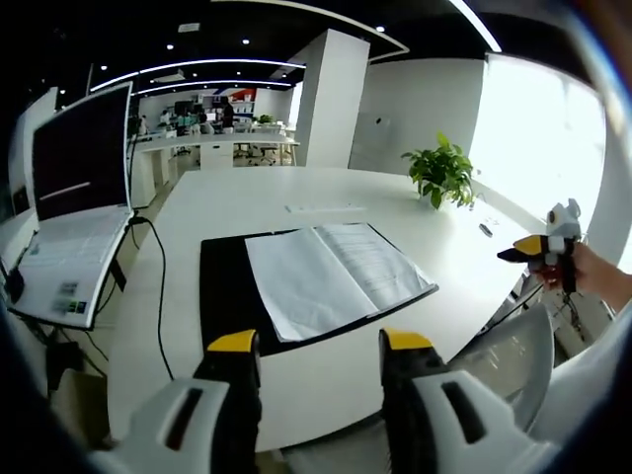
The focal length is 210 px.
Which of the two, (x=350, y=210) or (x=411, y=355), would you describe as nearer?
(x=411, y=355)

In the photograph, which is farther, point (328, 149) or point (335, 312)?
point (328, 149)

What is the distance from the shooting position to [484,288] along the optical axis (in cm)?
43.5

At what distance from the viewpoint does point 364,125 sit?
3360 mm

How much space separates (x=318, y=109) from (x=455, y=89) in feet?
6.528

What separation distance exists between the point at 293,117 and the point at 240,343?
7.063 metres

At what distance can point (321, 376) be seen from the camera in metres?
0.240

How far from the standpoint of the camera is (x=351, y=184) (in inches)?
40.52

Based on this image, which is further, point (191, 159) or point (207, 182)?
point (191, 159)

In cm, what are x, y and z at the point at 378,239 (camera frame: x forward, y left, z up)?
(57.1, -16.9, -0.7)

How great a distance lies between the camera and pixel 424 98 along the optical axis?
7.488ft

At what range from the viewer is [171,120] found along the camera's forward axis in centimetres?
406.8

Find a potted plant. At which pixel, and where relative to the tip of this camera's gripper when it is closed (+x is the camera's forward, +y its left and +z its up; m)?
[441,173], offset (0.693, -0.565, 0.353)

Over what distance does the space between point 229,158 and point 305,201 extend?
1.886 meters

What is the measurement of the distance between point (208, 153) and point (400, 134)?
2739mm

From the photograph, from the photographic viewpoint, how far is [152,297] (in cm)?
28.6

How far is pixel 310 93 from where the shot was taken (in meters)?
2.522

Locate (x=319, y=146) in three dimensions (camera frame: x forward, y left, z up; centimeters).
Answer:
(287.2, -1.1, 133.4)
